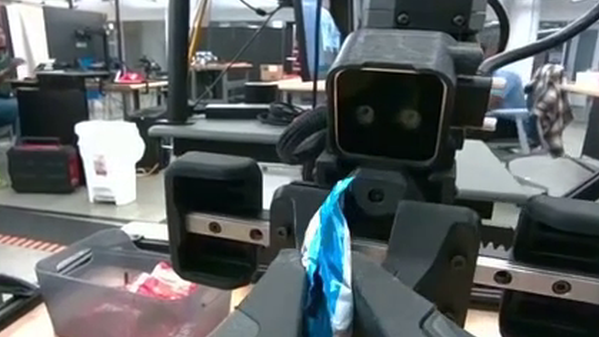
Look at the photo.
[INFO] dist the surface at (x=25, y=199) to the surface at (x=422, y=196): 13.4 feet
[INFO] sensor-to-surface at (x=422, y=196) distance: 0.6 feet
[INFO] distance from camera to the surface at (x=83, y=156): 11.6 feet
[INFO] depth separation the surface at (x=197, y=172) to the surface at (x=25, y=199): 11.2 feet
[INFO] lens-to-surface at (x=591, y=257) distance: 0.6 feet
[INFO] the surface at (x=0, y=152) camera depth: 13.3 feet
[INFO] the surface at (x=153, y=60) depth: 16.3 feet
